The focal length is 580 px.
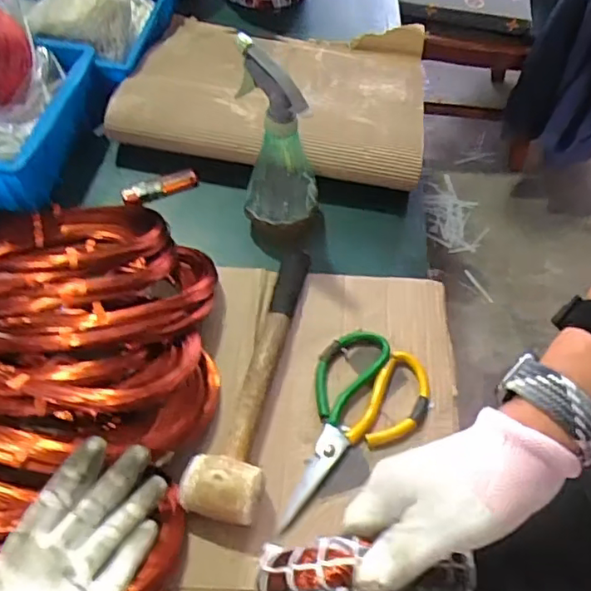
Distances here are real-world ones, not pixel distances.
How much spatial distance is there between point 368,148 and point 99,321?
1.129 ft

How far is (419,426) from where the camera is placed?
20.96 inches

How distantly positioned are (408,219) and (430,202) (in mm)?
1142

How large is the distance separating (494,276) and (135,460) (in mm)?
1331

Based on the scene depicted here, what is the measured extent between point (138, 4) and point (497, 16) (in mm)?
1019

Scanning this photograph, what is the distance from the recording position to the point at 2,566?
0.41 m

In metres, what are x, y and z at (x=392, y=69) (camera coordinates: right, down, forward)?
(0.132, -0.306, 0.753)

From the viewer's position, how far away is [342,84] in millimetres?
727

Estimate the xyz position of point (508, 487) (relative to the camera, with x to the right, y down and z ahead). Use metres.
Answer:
(0.108, 0.096, 0.298)

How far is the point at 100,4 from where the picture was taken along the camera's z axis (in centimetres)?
66.2

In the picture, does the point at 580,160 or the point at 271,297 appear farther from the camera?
the point at 580,160

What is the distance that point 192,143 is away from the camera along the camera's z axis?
65.7 cm

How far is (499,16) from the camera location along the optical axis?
4.644ft

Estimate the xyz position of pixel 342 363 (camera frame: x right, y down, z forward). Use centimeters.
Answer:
(4.6, 6.5, 56.5)

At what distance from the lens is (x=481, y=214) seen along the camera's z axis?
1.72m

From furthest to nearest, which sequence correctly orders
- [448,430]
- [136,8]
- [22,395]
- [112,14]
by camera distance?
1. [136,8]
2. [112,14]
3. [448,430]
4. [22,395]

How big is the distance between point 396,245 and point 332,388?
178mm

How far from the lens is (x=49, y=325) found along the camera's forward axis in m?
0.49

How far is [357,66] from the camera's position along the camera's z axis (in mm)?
757

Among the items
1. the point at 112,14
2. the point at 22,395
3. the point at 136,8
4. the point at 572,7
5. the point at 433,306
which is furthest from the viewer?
the point at 572,7

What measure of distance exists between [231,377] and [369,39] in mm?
510

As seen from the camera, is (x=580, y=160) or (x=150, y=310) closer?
(x=150, y=310)

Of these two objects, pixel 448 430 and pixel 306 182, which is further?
pixel 306 182
